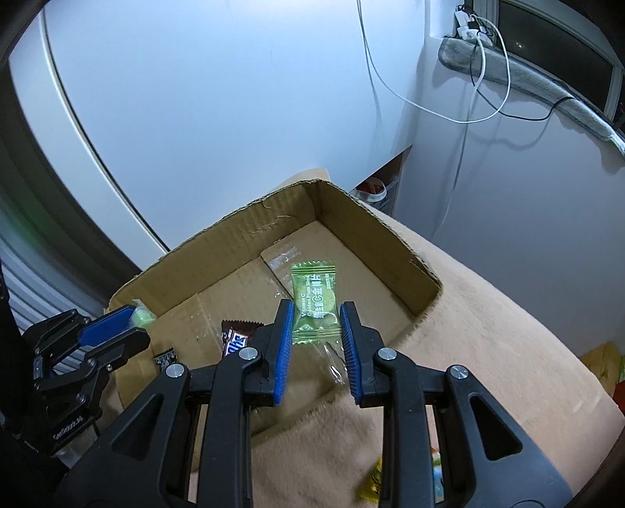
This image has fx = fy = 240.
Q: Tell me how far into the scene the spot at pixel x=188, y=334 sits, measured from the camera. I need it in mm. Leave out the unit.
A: 204
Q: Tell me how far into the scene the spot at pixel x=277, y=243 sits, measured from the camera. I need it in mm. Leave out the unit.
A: 257
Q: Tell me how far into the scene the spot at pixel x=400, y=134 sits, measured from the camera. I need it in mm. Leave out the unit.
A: 511
